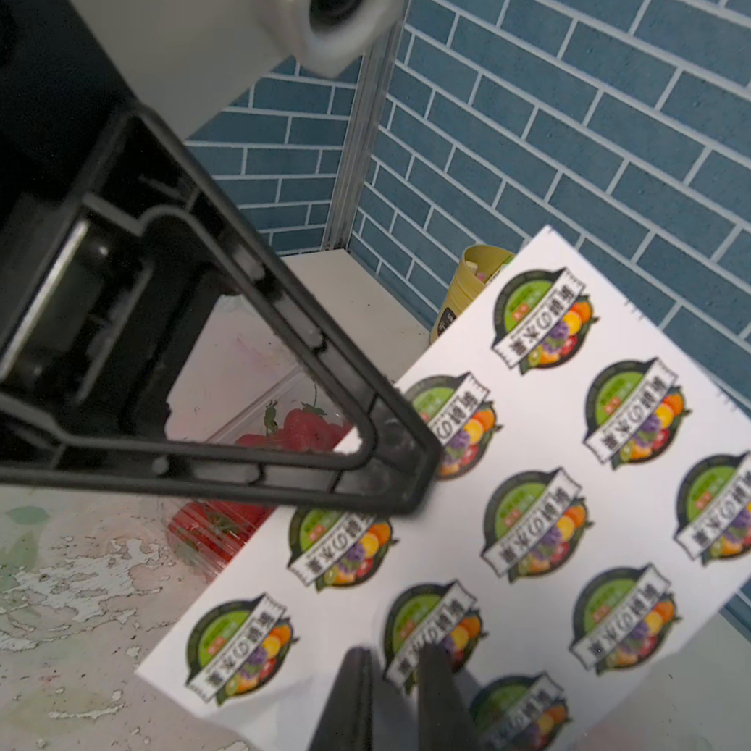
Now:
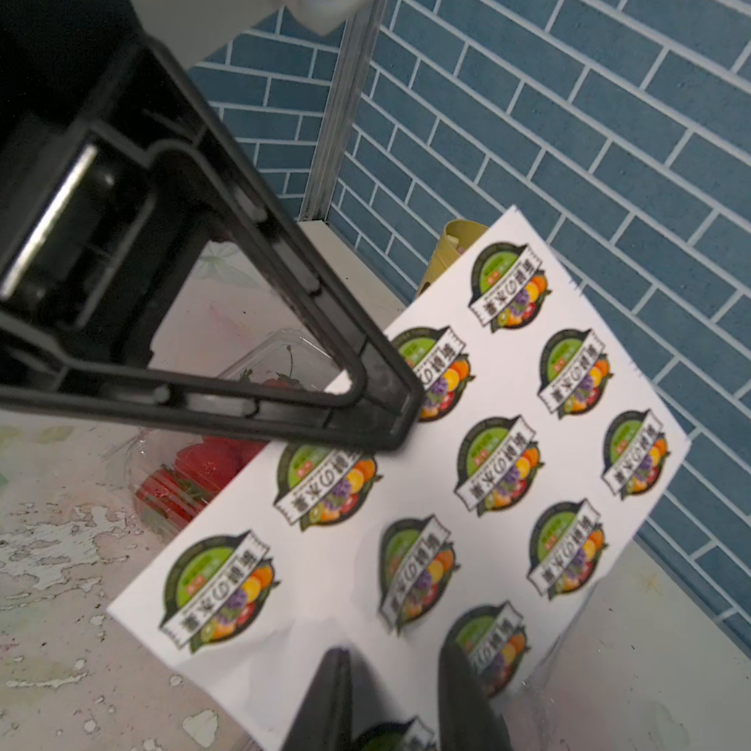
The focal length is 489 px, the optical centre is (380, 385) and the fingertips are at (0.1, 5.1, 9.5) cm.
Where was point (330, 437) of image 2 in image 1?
[339, 502]
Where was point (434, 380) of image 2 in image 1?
[453, 433]
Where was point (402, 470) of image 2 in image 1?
[420, 533]
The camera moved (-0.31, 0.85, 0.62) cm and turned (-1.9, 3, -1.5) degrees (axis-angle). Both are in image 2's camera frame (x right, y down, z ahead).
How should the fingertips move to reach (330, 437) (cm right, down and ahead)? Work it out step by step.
In image 1: (339, 502)
Lens distortion: small, but non-square pixels can throw off triangulation
Estimated depth ≈ 9.9 cm
Right of the camera = (x - centre x) * depth / focal length = (330 - 380) * 9.9 / 489 = -1.0 cm
Down from the camera = (y - centre y) * depth / focal length = (437 - 385) * 9.9 / 489 = 1.1 cm
Offset = (right, down, depth) - fingertips = (-1.0, 1.1, 9.9) - (0.1, 5.1, 9.5) = (-1.1, -4.0, 0.4) cm
Between the fingers? no
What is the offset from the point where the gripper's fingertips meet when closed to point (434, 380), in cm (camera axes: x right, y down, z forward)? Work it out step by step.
In image 1: (453, 433)
Lens distortion: small, but non-square pixels can throw off triangulation
Estimated depth ≈ 11.4 cm
Right of the camera = (x - centre x) * depth / focal length = (434 - 380) * 11.4 / 489 = 1.3 cm
Down from the camera = (y - centre y) * depth / focal length = (380 - 385) * 11.4 / 489 = -0.1 cm
Offset = (right, down, depth) - fingertips = (1.3, -0.1, 11.4) - (0.1, 5.1, 9.5) = (1.2, -5.2, 1.9) cm
Between the fingers? no
